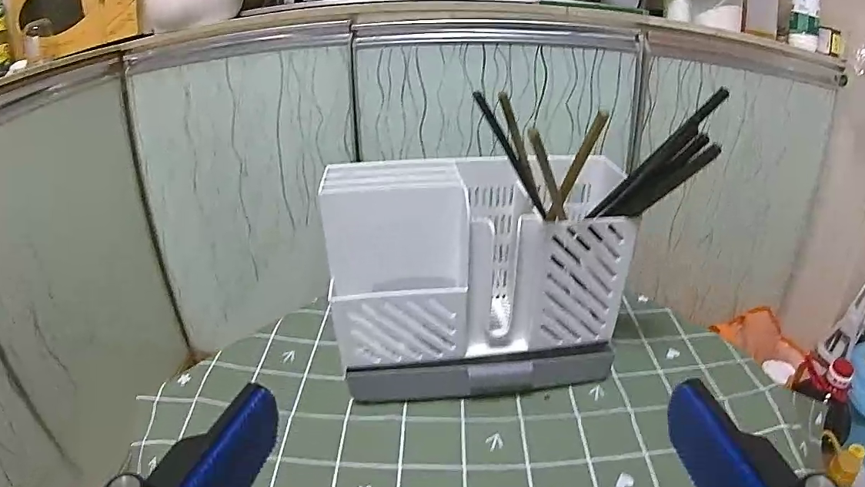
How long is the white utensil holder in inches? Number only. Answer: 9.3
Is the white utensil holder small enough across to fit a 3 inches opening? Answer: No
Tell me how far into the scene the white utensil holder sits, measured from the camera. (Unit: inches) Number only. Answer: 14.1
